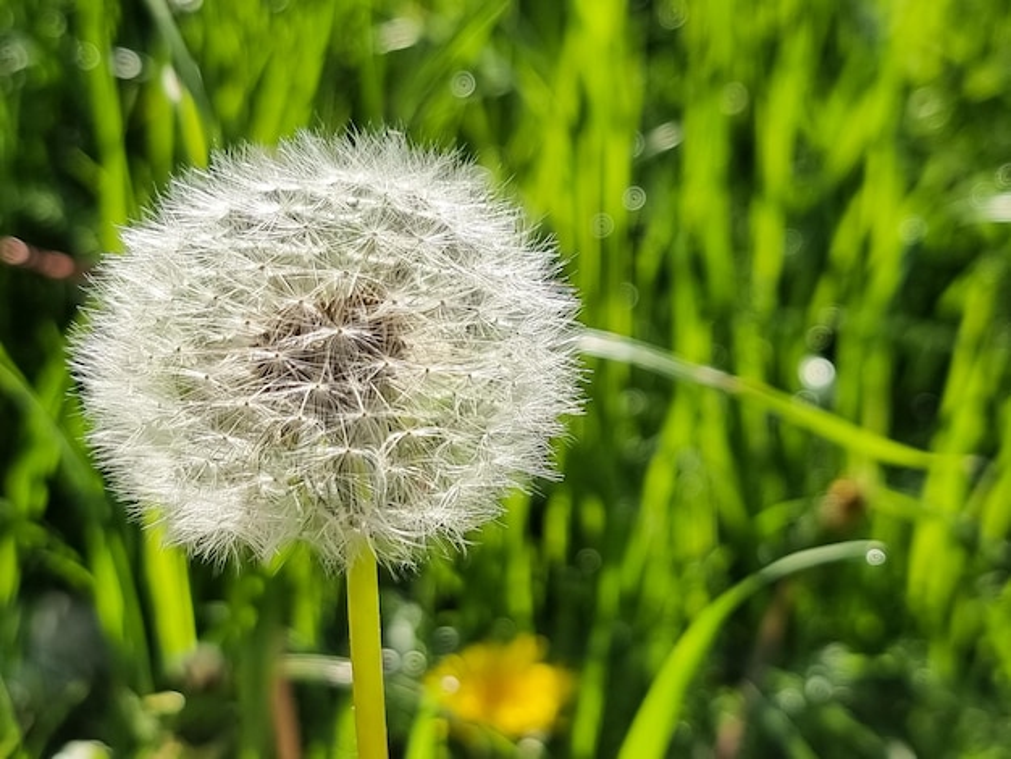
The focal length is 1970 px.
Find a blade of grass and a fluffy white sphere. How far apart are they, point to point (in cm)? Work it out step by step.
Blade of grass: at (759, 398), depth ≈ 22.4 cm
Fluffy white sphere: at (325, 351), depth ≈ 16.9 cm
Gap across the image ≈ 4.5 cm
Depth gap = 22.4 − 16.9 = 5.5 cm
Total distance = √(gap across the image² + depth gap²) = √(4.5² + 5.5²) = 7.1 cm
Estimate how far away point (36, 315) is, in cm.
27.2
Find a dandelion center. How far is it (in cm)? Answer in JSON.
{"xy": [330, 354], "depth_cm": 16.8}
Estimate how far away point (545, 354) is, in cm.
17.9
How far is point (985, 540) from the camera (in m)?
0.259
